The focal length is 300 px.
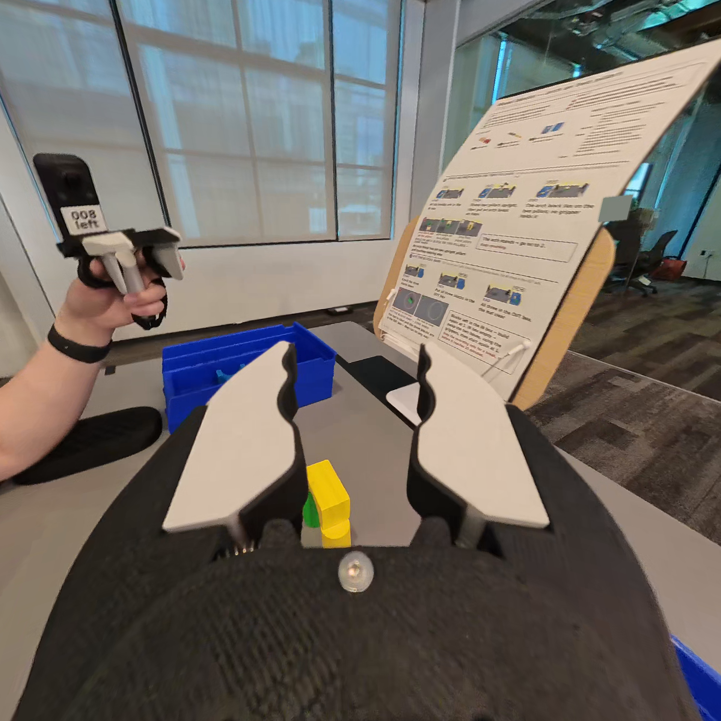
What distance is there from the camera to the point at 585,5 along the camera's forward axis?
102.06 inches

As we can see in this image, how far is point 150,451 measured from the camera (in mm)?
486

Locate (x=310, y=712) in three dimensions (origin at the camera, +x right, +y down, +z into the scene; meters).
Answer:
(-0.006, 0.043, 0.037)

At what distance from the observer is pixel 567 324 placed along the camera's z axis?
0.326 m

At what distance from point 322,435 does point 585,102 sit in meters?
0.591

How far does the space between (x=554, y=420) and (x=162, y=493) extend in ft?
6.673

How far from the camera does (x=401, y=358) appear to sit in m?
0.785

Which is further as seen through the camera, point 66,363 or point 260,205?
point 260,205

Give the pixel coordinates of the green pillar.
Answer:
[310,511]

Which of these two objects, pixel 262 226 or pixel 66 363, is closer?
pixel 66 363

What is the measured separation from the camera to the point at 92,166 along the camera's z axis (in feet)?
7.094

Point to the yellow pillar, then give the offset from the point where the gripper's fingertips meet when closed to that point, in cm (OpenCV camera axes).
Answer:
(336, 534), offset (-2.2, 18.0, 15.6)

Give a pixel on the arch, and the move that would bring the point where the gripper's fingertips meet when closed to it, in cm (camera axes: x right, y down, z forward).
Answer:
(329, 491), offset (-3.0, 14.2, 16.6)

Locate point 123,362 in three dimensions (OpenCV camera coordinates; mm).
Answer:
(-1813, 16, 2313)

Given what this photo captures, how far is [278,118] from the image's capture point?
2.628 metres

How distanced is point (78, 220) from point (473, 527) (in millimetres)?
501

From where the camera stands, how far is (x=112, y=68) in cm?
204.1

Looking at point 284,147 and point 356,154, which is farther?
point 356,154

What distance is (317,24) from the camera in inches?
99.07

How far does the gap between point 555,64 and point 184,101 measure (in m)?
4.194
